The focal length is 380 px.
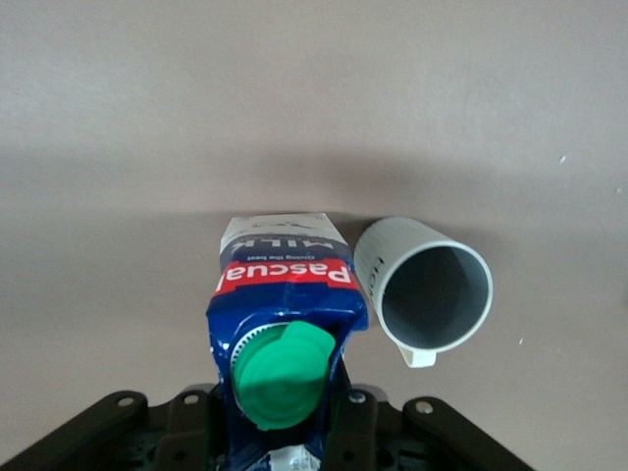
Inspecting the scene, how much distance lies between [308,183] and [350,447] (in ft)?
0.835

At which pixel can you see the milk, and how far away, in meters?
(284,286), 0.132 meters

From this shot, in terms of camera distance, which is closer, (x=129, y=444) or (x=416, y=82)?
(x=129, y=444)

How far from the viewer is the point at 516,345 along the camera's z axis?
0.389 m

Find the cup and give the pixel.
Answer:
(433, 293)

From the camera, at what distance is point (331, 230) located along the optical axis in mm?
238

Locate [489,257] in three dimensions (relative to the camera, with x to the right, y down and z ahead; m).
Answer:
(0.163, 0.017, 0.359)

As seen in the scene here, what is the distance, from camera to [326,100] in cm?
30.7

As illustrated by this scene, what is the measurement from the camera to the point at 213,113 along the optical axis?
300mm

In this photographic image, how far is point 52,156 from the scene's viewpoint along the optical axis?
0.296m

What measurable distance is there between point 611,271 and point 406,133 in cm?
25.7

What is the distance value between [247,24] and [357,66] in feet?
0.295

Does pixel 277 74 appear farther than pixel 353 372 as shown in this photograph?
No

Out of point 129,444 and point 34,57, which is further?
point 34,57

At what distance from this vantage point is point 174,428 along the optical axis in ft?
0.314

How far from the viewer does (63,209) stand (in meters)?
0.308

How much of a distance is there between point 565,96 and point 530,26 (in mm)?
68

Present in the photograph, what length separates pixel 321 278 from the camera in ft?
0.456

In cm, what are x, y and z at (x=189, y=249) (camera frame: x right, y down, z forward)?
(-10.9, 0.9, 32.7)
